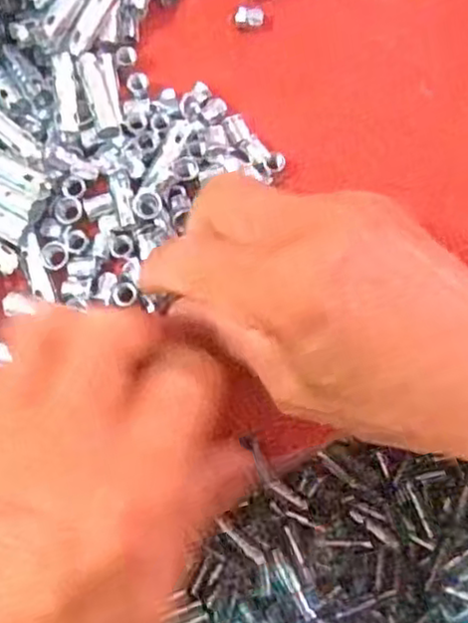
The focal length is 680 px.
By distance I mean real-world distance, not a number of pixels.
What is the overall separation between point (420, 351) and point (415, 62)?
0.17m

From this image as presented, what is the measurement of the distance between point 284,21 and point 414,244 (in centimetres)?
15.8

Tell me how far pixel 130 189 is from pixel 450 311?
147 mm

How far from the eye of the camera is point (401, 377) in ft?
0.67

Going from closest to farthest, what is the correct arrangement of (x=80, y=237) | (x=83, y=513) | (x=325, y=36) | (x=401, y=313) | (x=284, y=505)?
1. (x=83, y=513)
2. (x=401, y=313)
3. (x=80, y=237)
4. (x=325, y=36)
5. (x=284, y=505)

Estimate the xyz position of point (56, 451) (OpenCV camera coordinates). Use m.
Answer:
(-0.048, 0.037, 0.183)

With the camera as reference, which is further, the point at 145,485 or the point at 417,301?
the point at 417,301

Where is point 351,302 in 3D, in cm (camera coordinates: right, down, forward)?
(3.4, -0.3, 20.0)

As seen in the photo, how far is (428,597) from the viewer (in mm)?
476

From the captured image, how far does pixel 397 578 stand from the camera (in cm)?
47.7

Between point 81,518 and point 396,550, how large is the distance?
1.179ft

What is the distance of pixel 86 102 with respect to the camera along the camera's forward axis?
0.29 meters

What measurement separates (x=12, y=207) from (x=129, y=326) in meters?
0.10

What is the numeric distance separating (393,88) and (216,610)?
34.2cm

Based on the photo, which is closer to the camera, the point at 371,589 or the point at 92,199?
the point at 92,199

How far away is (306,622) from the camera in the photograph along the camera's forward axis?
1.481ft

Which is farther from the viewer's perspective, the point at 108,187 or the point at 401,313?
the point at 108,187

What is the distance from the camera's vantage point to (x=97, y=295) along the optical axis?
28.0 cm

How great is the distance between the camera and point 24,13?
0.28m

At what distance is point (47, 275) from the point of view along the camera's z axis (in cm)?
28.3

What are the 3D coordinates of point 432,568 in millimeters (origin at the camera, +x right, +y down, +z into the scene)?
(134, 175, 481)

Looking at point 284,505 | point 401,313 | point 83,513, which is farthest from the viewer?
point 284,505

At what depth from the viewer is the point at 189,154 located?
0.29 m
